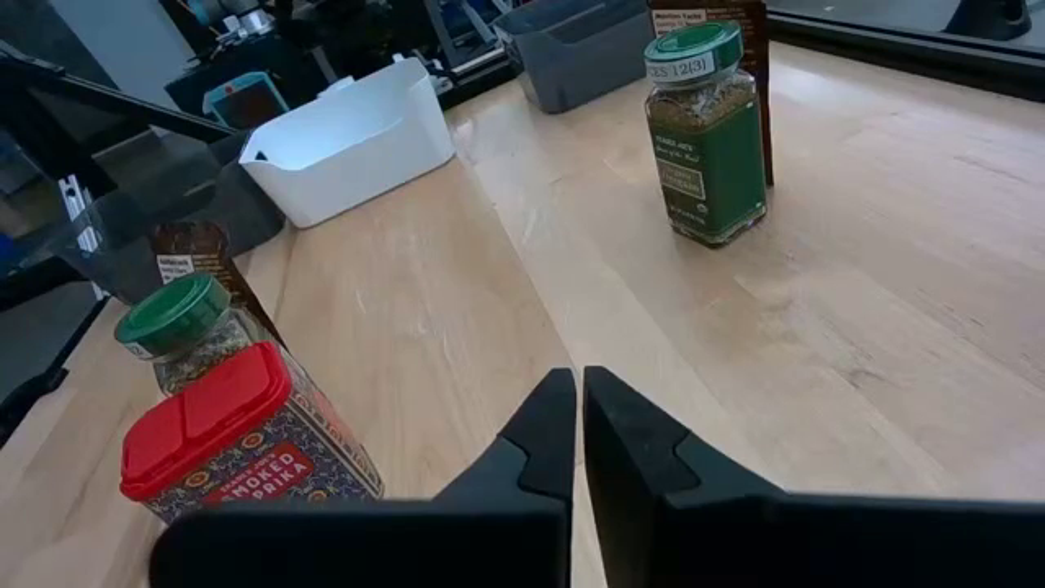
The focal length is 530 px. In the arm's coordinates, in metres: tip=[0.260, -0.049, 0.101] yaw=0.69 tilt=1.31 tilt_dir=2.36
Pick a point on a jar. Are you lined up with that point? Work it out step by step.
Jar: pixel (702, 103)
Where the gripper would land, going straight down: below the picture
Gap right in the picture: about 0.068 m
Gap up in the picture: about 0.161 m
Picture right, in the arm's axes = (cos(yaw), sin(yaw)) = (cos(0.69), sin(0.69)) = (0.771, 0.637)
Picture up, in the arm's axes = (-sin(yaw), cos(yaw)) = (-0.637, 0.771)
Move = gap right * picture right + gap up * picture up = 0.068 * (0.771, 0.637) + 0.161 * (-0.637, 0.771) = (-0.050, 0.167) m
Target = tip + move = (0.260, -0.049) + (-0.050, 0.167) = (0.210, 0.118) m
Distance to move = sqrt((-0.050)^2 + 0.167^2) = 0.174 m
Lined up (within 0.02 m)? 0.174 >= 0.02, so no
